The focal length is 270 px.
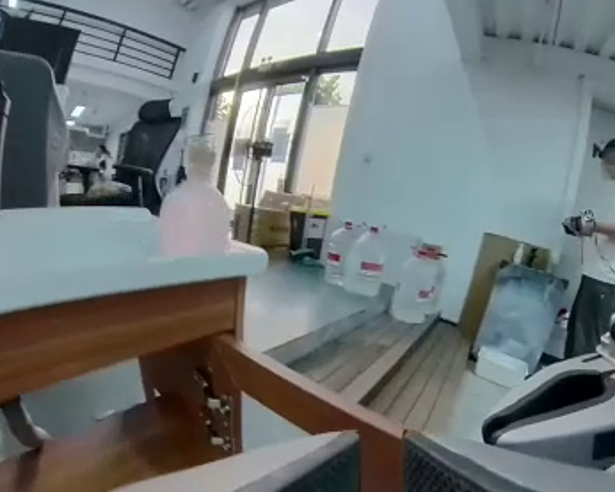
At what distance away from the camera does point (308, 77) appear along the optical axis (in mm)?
3636

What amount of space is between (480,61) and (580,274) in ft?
7.21

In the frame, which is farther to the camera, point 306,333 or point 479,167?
point 479,167

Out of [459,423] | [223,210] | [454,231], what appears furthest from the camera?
[454,231]

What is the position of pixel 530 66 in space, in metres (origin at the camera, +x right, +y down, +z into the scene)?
(1.865, -1.778, 1.742)

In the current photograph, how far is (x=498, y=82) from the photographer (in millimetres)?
1942

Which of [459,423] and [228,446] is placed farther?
[459,423]

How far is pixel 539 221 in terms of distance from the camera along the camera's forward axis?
5.697ft

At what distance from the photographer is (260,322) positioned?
124.0cm

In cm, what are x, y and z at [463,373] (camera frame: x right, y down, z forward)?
(90.3, 75.2, 128.2)

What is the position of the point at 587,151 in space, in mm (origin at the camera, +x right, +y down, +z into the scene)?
(2274, -957, 1499)

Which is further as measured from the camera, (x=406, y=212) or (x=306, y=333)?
(x=406, y=212)

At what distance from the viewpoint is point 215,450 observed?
0.36 metres

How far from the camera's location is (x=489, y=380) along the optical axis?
1335mm

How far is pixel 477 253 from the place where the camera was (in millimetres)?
2075

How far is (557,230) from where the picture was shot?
163.3cm

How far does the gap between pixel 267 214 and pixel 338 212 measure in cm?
76.9

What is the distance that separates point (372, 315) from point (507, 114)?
2148mm

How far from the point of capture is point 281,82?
3937mm

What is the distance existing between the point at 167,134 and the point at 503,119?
2628 mm

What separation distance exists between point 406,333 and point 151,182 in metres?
1.82

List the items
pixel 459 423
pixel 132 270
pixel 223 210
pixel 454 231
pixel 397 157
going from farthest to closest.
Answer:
pixel 397 157, pixel 454 231, pixel 459 423, pixel 223 210, pixel 132 270

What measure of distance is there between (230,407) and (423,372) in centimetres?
129.9
